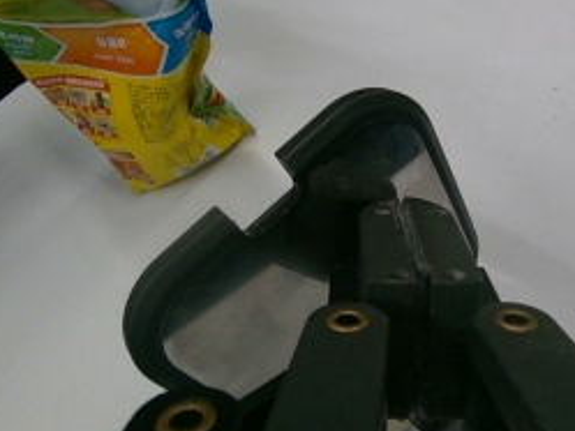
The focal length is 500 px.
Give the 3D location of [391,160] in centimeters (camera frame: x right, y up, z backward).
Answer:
(3.1, 1.6, -14.7)

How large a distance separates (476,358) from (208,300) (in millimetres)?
74

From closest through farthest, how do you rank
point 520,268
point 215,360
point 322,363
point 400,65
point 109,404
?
point 322,363, point 215,360, point 520,268, point 109,404, point 400,65

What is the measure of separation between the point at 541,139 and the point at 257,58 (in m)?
0.23

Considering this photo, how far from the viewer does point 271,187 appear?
0.32m

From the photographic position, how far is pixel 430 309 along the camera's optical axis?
3.06 inches

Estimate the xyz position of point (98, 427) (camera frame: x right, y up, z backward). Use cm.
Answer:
(-9.8, -11.2, -27.9)

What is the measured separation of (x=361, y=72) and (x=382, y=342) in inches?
11.98

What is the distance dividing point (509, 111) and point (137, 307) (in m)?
0.24

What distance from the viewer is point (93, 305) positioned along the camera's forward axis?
1.084 ft

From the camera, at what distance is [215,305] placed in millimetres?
130

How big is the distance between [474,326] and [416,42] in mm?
309

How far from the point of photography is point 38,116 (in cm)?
49.4

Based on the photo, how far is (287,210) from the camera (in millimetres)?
126

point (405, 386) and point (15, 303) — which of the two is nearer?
point (405, 386)

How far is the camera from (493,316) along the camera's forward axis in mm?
71

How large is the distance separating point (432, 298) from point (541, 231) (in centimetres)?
17.9

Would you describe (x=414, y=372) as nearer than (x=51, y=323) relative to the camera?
Yes

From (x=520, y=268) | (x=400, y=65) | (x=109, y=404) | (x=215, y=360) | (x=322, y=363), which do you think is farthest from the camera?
(x=400, y=65)

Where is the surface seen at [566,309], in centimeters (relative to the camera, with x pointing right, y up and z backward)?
(12.1, -4.1, -20.2)

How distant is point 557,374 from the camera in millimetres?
57

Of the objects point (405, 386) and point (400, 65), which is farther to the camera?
point (400, 65)

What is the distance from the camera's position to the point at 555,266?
21.4 centimetres
